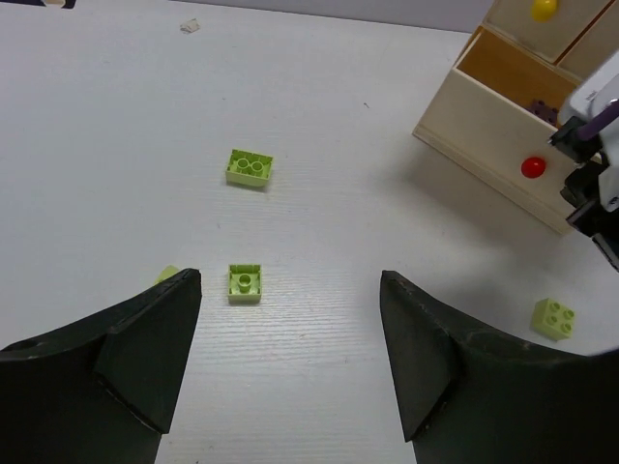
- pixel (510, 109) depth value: 31.0 cm
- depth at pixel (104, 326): 8.9 cm
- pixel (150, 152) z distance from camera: 43.1 cm
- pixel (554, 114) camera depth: 37.2 cm
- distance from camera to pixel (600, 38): 30.7 cm
